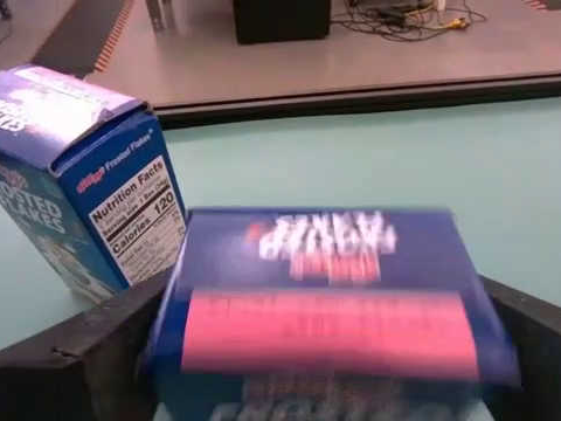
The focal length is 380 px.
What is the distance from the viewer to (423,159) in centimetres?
29.6

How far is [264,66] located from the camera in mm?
2354

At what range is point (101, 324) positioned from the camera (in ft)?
0.224

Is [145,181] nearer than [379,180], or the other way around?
[145,181]

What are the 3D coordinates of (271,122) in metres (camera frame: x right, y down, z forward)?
(-0.008, -0.078, 0.334)

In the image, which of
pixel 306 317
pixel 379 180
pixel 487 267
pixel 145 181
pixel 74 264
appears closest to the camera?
pixel 306 317

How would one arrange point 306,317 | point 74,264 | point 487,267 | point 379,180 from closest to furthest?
point 306,317 → point 74,264 → point 487,267 → point 379,180

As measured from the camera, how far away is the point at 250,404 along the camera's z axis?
0.071 metres

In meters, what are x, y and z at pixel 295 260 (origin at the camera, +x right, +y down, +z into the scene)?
(0.003, 0.010, 0.078)

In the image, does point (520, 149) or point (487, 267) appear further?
point (520, 149)

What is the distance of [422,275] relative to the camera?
0.076m

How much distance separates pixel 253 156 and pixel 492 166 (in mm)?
185

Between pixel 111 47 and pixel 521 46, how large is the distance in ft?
8.915

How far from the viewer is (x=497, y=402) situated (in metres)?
0.069

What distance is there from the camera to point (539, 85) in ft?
1.133

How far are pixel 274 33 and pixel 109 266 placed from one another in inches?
109.64

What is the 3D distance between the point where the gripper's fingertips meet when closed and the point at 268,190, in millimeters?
171

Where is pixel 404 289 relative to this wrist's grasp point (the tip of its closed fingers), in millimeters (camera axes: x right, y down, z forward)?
(14, -5, -36)

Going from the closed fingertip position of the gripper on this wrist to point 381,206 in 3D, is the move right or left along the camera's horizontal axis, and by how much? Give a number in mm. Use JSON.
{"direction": "right", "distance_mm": 60}

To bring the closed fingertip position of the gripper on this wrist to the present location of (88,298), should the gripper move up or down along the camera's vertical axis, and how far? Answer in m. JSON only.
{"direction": "down", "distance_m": 0.029}

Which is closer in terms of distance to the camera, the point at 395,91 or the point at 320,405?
the point at 320,405

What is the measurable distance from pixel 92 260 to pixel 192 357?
103 millimetres

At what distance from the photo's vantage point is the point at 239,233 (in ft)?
0.278

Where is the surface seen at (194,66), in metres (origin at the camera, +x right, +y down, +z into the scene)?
(-0.530, -0.890, 2.340)

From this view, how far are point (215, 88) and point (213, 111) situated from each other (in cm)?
196.3

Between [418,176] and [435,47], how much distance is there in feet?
8.712

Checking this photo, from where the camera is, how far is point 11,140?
0.398 ft
